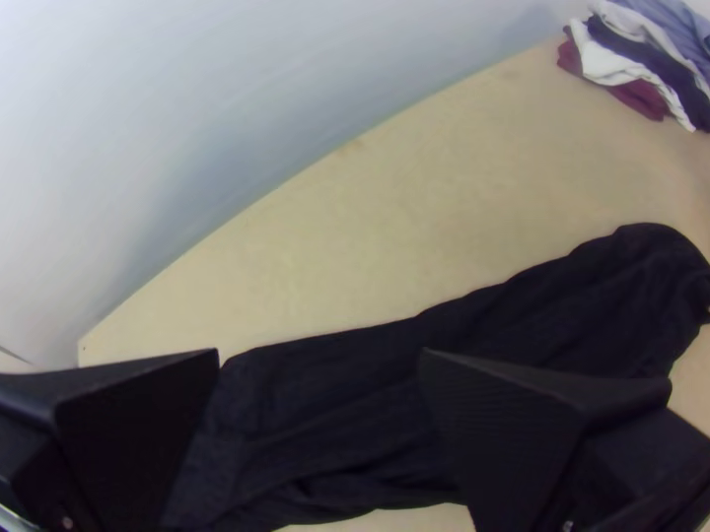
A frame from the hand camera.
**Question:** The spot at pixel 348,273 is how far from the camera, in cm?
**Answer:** ~37.9 cm

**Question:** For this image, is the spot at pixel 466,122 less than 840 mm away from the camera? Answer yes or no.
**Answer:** yes

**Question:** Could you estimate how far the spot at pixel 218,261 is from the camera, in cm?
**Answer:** ~44.7 cm

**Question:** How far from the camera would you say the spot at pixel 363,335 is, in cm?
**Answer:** ~33.3 cm

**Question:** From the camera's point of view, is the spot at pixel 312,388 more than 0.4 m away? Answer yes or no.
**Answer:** no

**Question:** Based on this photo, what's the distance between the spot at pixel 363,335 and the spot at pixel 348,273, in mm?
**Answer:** ~78 mm

